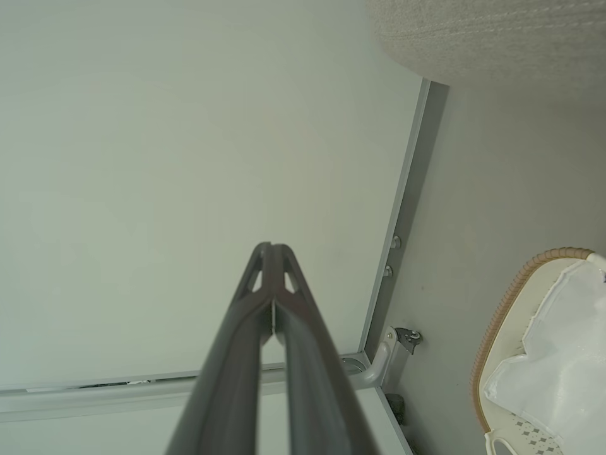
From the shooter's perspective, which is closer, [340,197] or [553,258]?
[553,258]

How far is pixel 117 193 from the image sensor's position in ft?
2.045

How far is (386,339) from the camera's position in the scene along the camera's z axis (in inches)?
34.00

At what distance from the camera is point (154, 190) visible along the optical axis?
0.640 metres

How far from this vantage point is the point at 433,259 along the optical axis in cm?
78.7

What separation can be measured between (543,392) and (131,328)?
868 mm

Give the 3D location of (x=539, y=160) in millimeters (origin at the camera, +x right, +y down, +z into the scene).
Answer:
(370, -106, 525)

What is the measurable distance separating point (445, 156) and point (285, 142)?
0.361 metres

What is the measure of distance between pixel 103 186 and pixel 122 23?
1.038 feet

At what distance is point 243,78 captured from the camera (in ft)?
1.912

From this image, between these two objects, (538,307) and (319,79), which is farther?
(319,79)

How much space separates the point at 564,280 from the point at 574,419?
0.634ft

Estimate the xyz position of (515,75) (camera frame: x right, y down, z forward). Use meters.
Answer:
(0.146, -0.105, 0.227)

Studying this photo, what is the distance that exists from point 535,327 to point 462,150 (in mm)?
387

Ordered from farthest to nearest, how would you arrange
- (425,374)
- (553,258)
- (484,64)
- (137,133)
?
(425,374), (137,133), (553,258), (484,64)

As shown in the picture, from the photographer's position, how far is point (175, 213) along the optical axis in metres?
0.676

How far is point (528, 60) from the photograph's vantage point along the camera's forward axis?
20.1 cm

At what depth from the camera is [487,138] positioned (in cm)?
61.9

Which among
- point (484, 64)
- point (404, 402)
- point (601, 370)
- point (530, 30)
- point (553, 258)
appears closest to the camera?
point (530, 30)

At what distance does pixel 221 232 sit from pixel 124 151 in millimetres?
275

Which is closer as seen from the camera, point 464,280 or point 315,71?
point 315,71

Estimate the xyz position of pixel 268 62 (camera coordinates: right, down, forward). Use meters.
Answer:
(-0.066, -0.315, 0.580)

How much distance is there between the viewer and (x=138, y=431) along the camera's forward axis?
0.737 meters
